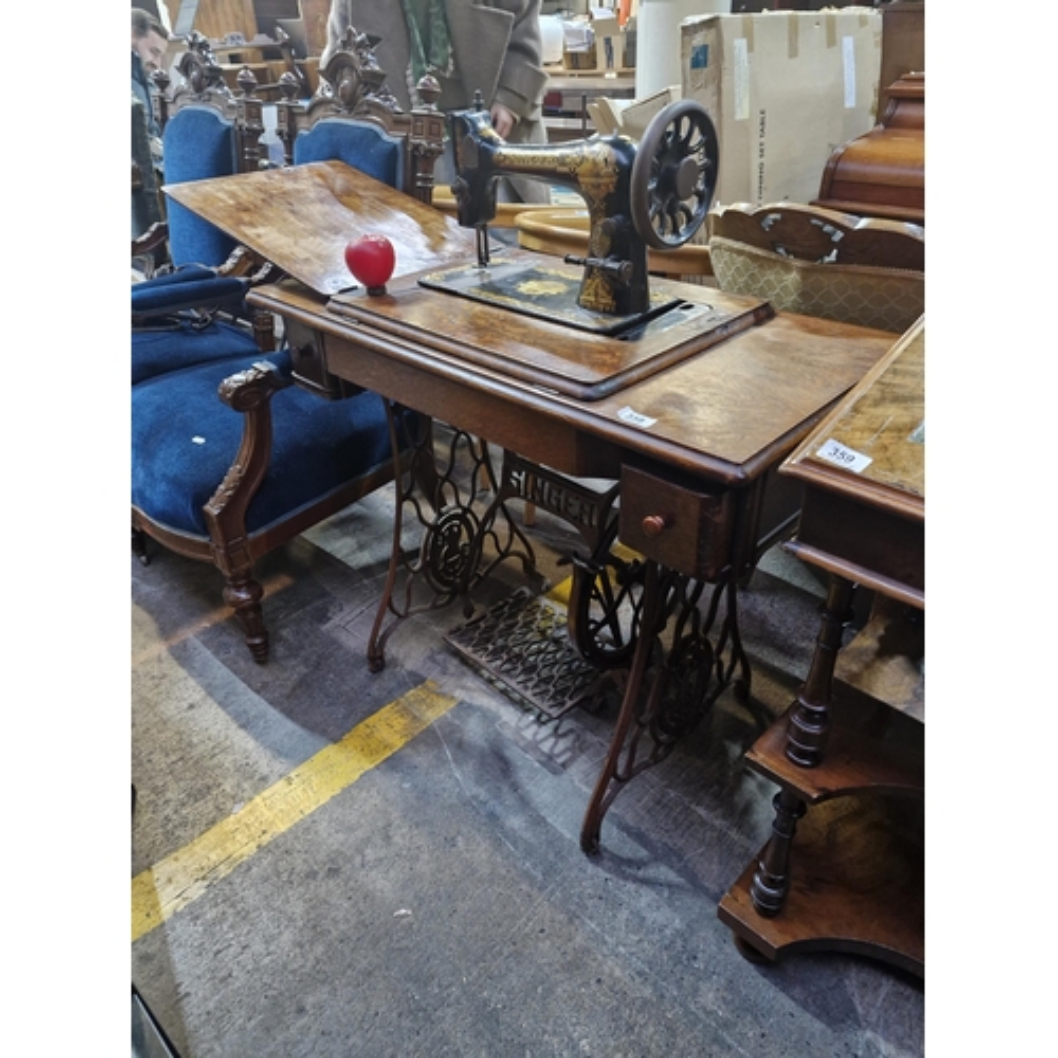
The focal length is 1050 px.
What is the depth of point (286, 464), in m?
2.267
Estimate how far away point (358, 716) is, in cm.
221.1
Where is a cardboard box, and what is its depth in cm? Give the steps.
Pixel: (781, 94)
Endpoints: (714, 199), (855, 7)
Size in pixels = √((855 − 714)² + (199 − 7)²) = 238 px
True size ≈ 57.4 cm
Depth = focal length × true size / size in pixels = 1050 × 57.4 / 238 = 253.2 cm
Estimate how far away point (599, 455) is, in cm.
158.7
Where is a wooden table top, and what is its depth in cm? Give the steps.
Pixel: (536, 354)
Endpoints: (168, 189), (815, 424)
Size in pixels = √((815 − 168)² + (424 − 189)²) = 688 px
True size ≈ 109.1 cm
Depth = focal length × true size / size in pixels = 1050 × 109.1 / 688 = 166.5 cm
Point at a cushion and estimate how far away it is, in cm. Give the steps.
Pixel: (214, 436)
Endpoints: (132, 449), (388, 439)
Size in pixels = √((388 − 132)² + (449 − 439)²) = 256 px
True size ≈ 55.9 cm
Depth = focal length × true size / size in pixels = 1050 × 55.9 / 256 = 229.3 cm
